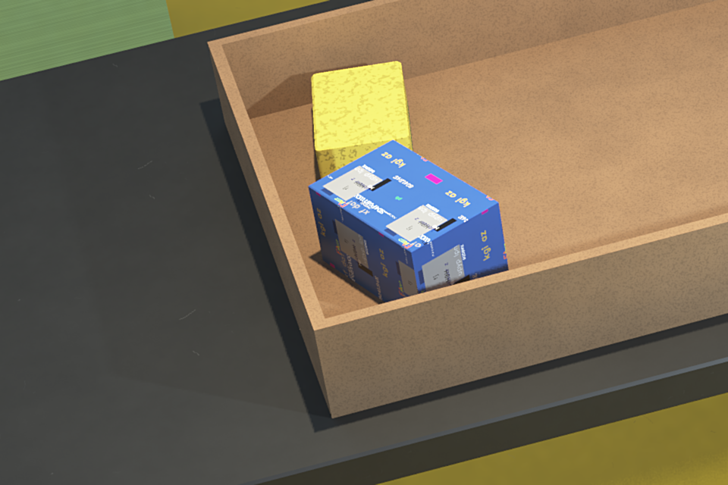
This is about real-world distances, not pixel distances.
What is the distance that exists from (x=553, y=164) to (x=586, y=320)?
22.7cm

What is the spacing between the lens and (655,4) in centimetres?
212.0

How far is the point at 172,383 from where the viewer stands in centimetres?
183.3

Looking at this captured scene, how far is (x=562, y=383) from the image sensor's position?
5.796 feet

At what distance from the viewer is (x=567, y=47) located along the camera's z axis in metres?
2.11

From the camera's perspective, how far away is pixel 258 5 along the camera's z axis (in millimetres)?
3727

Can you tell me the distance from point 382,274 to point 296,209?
0.500 feet

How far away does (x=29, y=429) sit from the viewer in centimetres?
181.5

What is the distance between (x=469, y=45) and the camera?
210.1cm

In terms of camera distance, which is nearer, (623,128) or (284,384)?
(284,384)

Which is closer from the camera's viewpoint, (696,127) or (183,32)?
(696,127)

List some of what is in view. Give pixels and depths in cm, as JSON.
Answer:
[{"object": "box", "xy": [406, 224], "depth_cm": 182.2}]

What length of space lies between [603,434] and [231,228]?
97.2 cm

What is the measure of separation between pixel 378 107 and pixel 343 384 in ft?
1.02

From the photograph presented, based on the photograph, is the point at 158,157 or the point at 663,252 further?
the point at 158,157

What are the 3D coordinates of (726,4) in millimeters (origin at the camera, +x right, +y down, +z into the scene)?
(292, -191, 2123)

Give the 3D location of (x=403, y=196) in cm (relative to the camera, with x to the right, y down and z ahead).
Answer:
(2.8, -3.2, 185.0)

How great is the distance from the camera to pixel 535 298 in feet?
5.77
